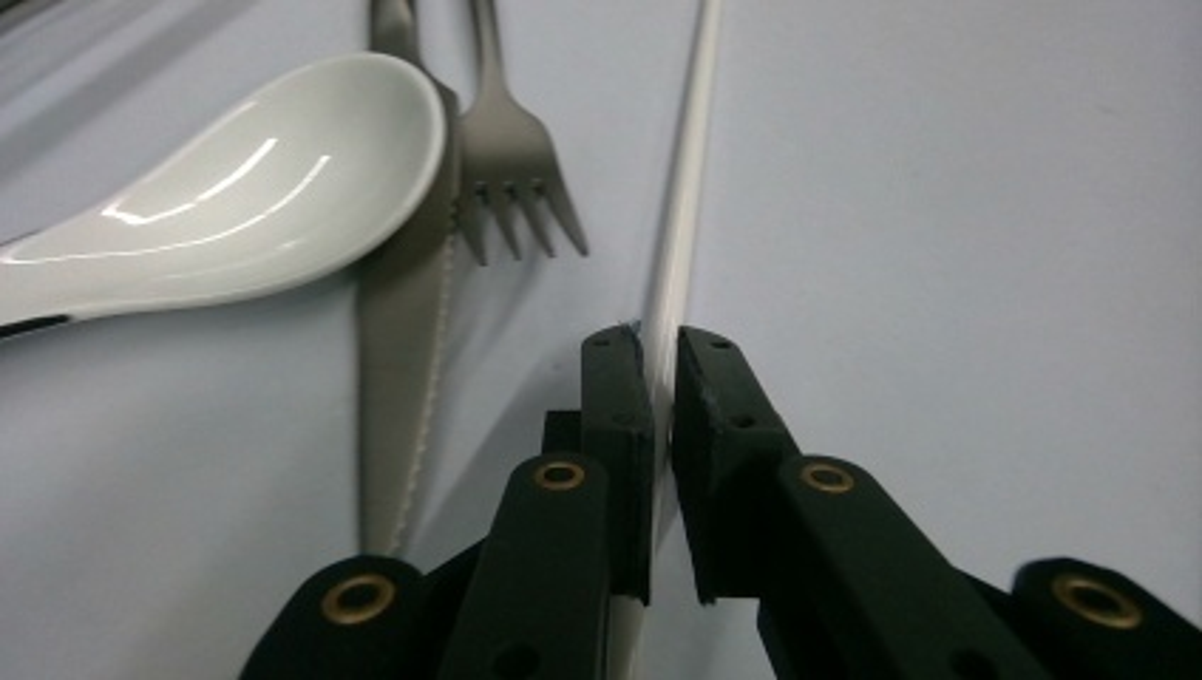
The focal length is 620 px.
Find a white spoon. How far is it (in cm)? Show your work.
Location: (293, 185)
Endpoints: (56, 325), (435, 97)
Apparent span = sqrt((435 - 56)**2 + (325 - 97)**2) = 442 px
Actual span ~ 7.2 cm
Distance = focal length * actual span / apparent span = 620 * 7.2 / 442 = 10.1 cm
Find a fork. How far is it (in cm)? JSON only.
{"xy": [511, 165], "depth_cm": 13.3}
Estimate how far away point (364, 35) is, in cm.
14.6
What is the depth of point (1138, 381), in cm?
13.5
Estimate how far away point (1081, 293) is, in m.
0.144
